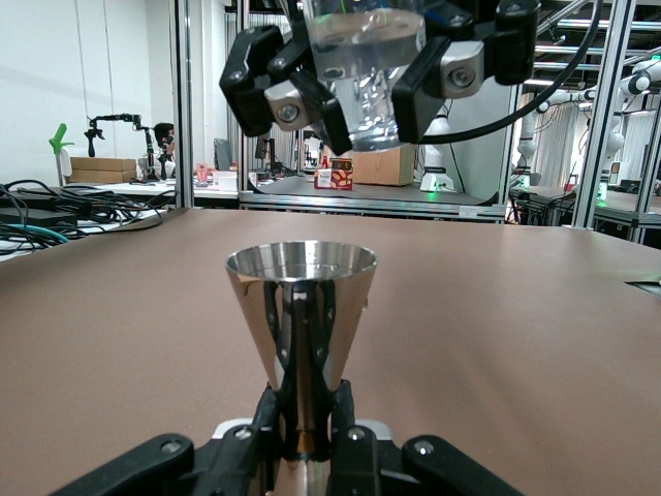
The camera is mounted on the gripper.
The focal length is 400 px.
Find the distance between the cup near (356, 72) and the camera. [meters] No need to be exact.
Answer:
0.21
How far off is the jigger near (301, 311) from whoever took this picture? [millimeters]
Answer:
113
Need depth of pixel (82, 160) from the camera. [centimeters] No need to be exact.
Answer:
216
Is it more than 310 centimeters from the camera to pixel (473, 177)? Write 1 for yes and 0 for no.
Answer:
0
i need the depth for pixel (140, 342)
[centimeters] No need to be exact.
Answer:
35
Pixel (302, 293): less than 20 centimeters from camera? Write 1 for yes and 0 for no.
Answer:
1
